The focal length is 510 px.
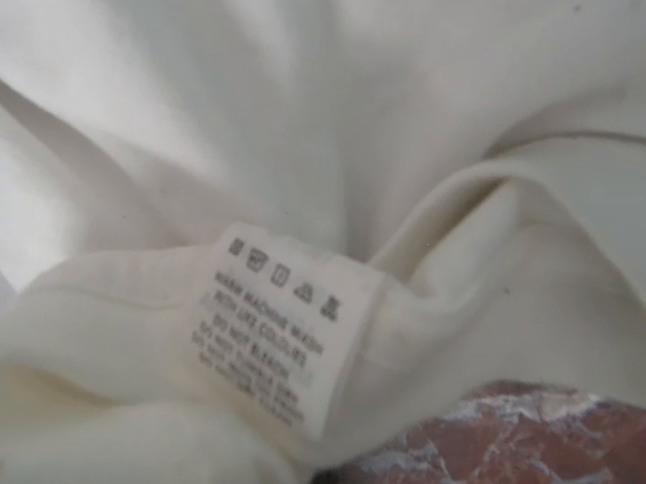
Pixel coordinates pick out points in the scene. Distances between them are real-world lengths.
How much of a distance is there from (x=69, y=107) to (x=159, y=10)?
1.09 inches

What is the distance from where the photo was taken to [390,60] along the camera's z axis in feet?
0.32

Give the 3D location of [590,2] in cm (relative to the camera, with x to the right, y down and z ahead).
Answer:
(4.7, -4.0, 9.0)

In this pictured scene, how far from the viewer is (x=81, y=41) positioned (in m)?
0.09

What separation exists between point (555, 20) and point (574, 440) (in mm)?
89

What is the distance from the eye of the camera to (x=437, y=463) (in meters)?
0.13

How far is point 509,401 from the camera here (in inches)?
5.02

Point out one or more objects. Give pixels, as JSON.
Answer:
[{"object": "care label", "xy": [273, 328]}]

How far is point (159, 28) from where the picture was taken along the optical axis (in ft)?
0.31

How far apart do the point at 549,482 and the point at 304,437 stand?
0.07m

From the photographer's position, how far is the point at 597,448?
0.424ft

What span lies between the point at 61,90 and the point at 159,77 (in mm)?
23

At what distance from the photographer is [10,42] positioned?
9.8 centimetres

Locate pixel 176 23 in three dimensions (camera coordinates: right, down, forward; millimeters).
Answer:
(-29, -40, 94)

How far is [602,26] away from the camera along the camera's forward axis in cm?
9.1
